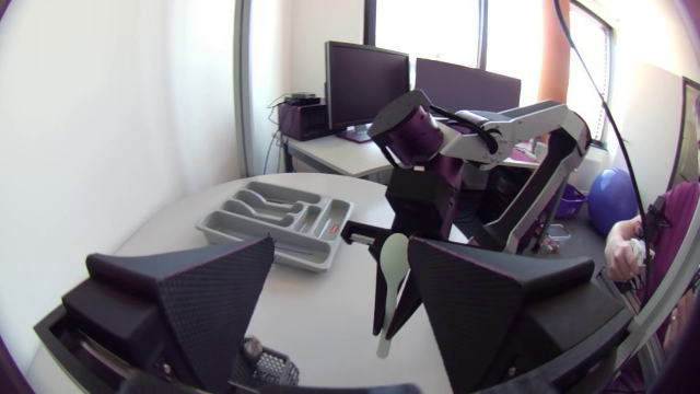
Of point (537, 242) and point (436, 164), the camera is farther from point (537, 242).
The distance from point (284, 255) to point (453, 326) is 48 centimeters.
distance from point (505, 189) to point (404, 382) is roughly 182 centimeters
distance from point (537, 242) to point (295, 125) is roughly 200 centimeters
